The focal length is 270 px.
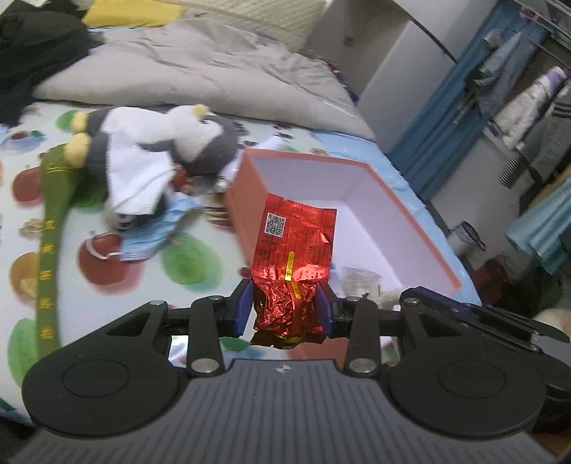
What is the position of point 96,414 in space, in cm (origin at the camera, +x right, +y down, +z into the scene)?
(-4.0, 4.1, 3.5)

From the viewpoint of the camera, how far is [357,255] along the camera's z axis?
1.715ft

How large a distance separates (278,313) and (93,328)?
0.831 ft

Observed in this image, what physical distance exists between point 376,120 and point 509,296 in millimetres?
1725

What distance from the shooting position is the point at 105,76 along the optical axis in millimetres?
479

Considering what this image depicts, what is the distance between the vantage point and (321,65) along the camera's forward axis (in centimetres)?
132.1

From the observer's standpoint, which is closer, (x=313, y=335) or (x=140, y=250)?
(x=313, y=335)

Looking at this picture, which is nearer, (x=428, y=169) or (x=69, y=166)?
(x=69, y=166)

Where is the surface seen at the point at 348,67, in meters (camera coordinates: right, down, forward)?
(0.528, -1.301, 1.915)

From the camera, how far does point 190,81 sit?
584 millimetres

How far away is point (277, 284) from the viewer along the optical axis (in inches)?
6.03

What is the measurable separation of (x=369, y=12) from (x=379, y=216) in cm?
207.0

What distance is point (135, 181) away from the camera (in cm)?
32.6

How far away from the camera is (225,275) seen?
376 millimetres

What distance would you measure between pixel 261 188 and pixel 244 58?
2.550 feet

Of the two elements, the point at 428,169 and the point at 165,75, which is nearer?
the point at 165,75

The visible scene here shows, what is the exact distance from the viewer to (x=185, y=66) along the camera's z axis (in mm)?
656
